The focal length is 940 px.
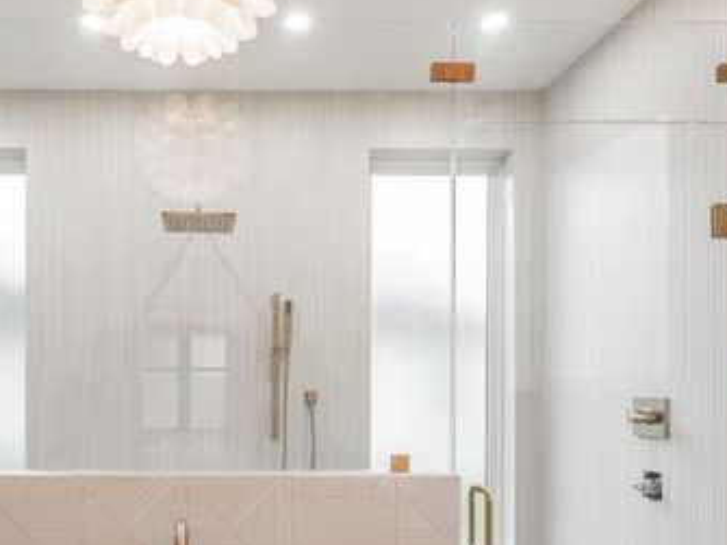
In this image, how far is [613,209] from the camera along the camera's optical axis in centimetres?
277

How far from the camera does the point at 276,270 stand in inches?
101

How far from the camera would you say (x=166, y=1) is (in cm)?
164

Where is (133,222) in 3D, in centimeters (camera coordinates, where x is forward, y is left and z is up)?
(252, 63, 13)

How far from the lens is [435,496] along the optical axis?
8.51 ft

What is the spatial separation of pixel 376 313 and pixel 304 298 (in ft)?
0.66

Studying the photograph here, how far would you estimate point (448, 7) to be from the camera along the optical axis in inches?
129

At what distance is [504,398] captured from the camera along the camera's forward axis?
2659mm

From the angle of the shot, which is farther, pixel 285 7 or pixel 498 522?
pixel 285 7

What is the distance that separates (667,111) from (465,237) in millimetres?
650

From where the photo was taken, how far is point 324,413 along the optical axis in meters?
2.56

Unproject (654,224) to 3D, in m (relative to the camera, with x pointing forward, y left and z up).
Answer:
(2.77, -0.77, 0.11)

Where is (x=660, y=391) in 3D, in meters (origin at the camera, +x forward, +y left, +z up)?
(2.74, -0.80, -0.34)

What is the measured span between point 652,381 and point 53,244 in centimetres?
169

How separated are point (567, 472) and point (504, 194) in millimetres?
782

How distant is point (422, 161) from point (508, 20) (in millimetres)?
423

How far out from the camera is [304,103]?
104 inches

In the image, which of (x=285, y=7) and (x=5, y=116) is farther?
(x=285, y=7)

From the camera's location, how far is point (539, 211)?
2.71 meters

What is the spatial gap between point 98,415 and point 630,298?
1496 mm
